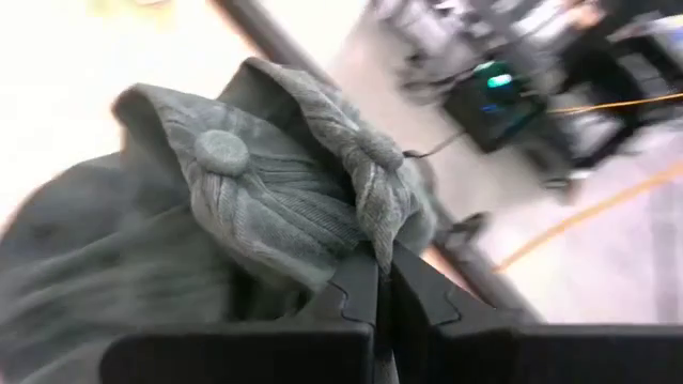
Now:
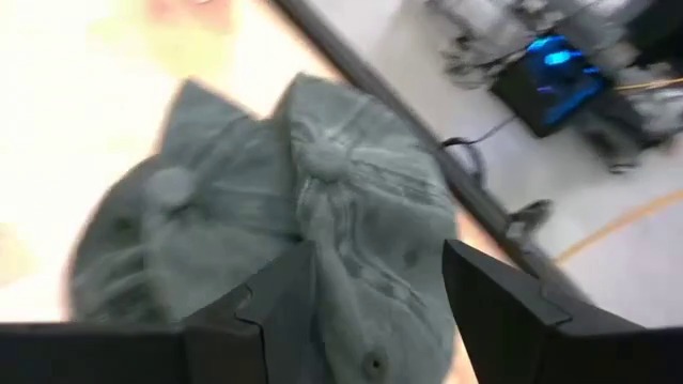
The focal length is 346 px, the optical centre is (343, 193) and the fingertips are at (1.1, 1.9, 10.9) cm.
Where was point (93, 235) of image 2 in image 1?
[9, 245]
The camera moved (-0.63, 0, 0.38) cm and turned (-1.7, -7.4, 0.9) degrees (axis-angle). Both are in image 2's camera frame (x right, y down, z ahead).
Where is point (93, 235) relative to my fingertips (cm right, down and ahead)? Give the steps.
In image 1: (9, 245)
Lens distortion: small
Without the rotation = (9, 245) rotated by (1.7, 7.4, -0.9) degrees = (88, 234)
Parallax in x = 88 − 93 = -5 px, too small to triangulate
Depth ≈ 19.6 cm
Right of the camera ≈ -14.4 cm
Down from the camera ≈ 2.4 cm
From the fingertips = (right, down, depth) − fingertips = (-14.4, 2.4, 19.6) − (1.1, 1.9, 10.9) = (-15.5, 0.5, 8.7) cm
Between the fingers? no
